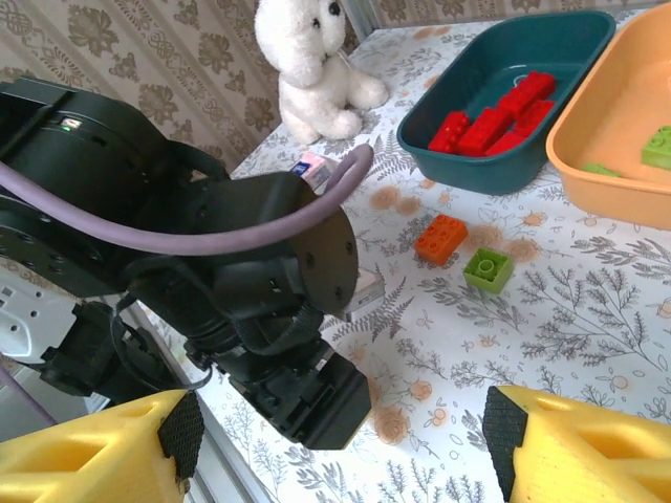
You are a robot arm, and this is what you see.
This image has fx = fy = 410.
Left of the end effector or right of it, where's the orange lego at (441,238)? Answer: right
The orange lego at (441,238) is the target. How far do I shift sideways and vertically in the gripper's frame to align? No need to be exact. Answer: right by 10 cm, down by 9 cm
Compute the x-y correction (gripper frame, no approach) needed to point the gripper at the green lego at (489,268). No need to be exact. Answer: right by 14 cm, down by 10 cm
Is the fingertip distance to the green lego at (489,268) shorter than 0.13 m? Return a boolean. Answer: false
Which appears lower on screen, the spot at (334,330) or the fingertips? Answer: the fingertips
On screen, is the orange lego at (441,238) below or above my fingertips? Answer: above
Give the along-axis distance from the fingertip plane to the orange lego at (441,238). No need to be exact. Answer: 31 cm
